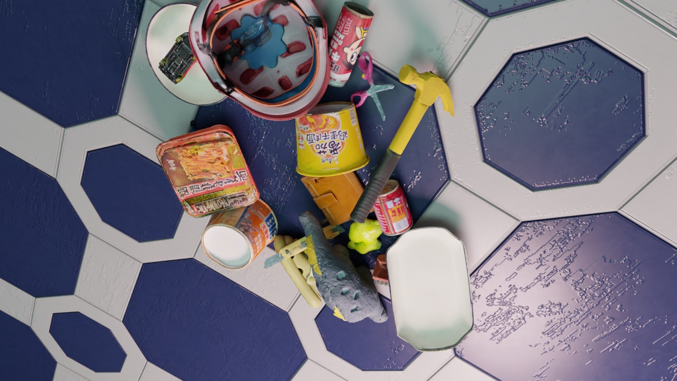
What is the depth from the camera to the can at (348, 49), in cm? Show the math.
Opposite edges: (360, 4), (330, 85)
Actual size across the line of sight ≈ 14.7 cm
Size in pixels = √((360 - 330)² + (85 - 4)²) = 86 px
Focal length ≈ 490 px
Depth = focal length × actual size / size in pixels = 490 × 14.7 / 86 = 83.8 cm
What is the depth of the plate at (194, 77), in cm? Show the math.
Opposite edges: (166, 5), (200, 105)
Actual size across the line of sight ≈ 19.9 cm
Size in pixels = √((200 - 166)² + (105 - 5)²) = 106 px
Depth = focal length × actual size / size in pixels = 490 × 19.9 / 106 = 92.0 cm
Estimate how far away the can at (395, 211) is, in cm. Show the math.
Opposite edges: (386, 182), (403, 232)
Actual size across the line of sight ≈ 10.4 cm
Size in pixels = √((403 - 386)² + (232 - 182)²) = 53 px
Depth = focal length × actual size / size in pixels = 490 × 10.4 / 53 = 96.2 cm
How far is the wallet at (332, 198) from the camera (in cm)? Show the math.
Opposite edges: (304, 185), (362, 185)
Actual size across the line of sight ≈ 12.0 cm
Size in pixels = 362 - 304 = 58 px
Depth = focal length × actual size / size in pixels = 490 × 12.0 / 58 = 101.4 cm
